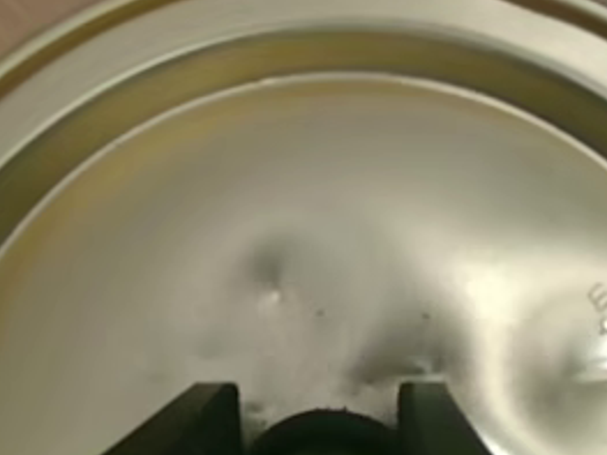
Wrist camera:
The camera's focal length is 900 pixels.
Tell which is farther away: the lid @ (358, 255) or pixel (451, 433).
The lid @ (358, 255)
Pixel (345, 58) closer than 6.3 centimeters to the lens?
Nope
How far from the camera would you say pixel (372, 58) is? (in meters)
Around 0.140 meters
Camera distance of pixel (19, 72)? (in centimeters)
Around 14.3 centimeters
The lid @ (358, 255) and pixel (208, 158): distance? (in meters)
Around 0.029 meters
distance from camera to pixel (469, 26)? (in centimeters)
Around 13.3 centimeters
